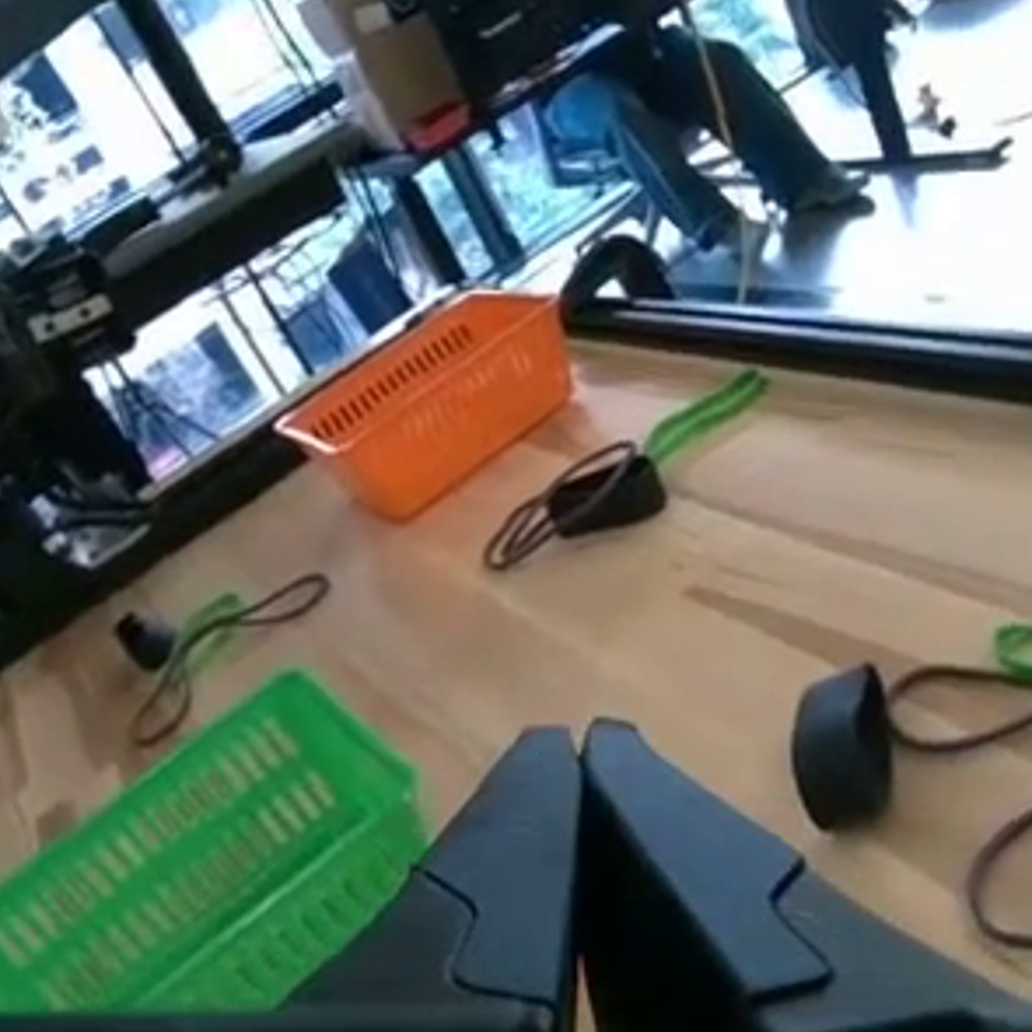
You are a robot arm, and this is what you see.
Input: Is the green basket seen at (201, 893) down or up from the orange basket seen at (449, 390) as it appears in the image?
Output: down
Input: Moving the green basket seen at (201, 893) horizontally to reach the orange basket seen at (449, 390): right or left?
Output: right
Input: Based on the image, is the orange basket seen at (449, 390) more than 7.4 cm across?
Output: yes
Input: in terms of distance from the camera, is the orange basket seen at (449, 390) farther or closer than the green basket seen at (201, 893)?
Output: farther
